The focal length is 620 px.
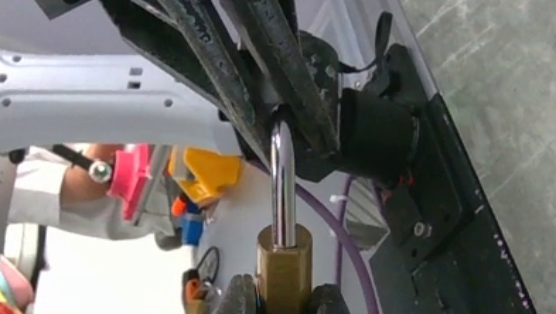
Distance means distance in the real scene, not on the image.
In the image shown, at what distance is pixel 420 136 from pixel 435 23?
106 millimetres

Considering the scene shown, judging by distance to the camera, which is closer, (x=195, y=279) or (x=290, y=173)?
(x=290, y=173)

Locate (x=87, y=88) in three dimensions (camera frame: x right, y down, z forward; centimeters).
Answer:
(-12.3, -4.4, 41.4)

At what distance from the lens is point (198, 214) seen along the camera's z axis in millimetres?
1019

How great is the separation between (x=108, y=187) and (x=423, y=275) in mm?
1143

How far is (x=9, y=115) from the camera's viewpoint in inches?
16.53

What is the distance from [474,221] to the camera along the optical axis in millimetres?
394

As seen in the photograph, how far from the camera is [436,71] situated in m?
0.482

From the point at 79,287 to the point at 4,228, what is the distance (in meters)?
1.899

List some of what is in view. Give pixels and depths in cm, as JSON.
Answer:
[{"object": "steel shackle", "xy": [280, 183], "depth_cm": 13.1}]

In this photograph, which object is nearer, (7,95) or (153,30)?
(153,30)

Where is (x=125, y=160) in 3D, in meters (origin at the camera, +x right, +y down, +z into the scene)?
(-0.350, 0.011, 1.451)

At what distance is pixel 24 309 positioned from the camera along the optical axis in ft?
9.260

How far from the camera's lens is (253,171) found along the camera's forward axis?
0.822 metres

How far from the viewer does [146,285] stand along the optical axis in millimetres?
2344

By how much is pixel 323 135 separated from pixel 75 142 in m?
0.335

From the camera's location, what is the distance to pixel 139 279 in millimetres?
2400

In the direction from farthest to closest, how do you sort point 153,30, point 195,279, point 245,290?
point 195,279 > point 153,30 > point 245,290
